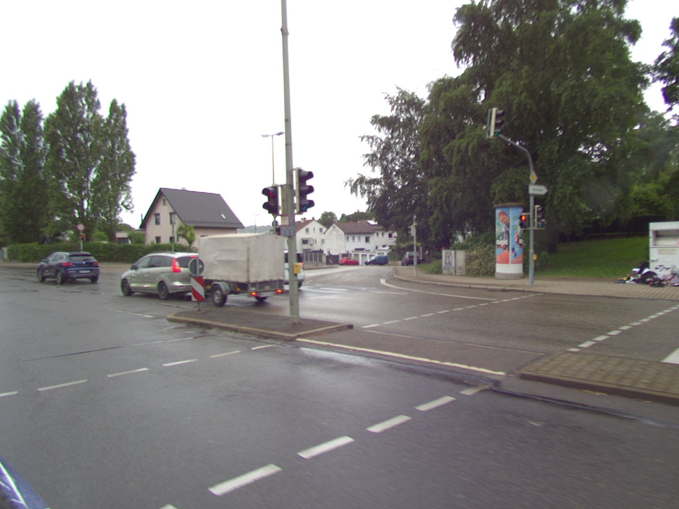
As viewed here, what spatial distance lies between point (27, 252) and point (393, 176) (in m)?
36.4

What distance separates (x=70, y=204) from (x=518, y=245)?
41.1 metres

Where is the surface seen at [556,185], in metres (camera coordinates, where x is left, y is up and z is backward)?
(-10.53, 3.27, -21.05)

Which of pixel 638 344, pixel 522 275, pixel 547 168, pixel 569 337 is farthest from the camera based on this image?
pixel 547 168

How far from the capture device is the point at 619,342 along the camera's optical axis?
7057mm

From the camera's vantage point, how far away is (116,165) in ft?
139

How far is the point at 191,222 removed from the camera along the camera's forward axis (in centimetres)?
5414

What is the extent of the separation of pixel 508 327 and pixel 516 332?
1.87ft

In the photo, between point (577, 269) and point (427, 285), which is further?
point (577, 269)

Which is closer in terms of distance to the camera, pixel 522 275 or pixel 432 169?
pixel 522 275

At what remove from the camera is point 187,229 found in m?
48.4

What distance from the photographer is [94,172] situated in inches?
1776

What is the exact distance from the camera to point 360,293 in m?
17.9

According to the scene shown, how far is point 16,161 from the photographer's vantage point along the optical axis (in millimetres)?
45431

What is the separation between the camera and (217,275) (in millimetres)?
14656

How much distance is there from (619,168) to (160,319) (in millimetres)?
25497

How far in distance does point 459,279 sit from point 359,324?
14.0 m

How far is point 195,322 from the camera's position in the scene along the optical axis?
10.1 m

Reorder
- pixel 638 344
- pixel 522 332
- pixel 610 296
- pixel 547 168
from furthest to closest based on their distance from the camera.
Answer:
1. pixel 547 168
2. pixel 610 296
3. pixel 522 332
4. pixel 638 344

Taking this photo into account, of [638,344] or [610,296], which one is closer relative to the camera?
[638,344]

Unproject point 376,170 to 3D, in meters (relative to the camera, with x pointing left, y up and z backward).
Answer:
(-3.20, 6.96, -37.47)

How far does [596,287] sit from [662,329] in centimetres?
897

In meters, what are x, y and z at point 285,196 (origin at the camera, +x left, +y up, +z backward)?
(1.08, 1.13, -8.92)
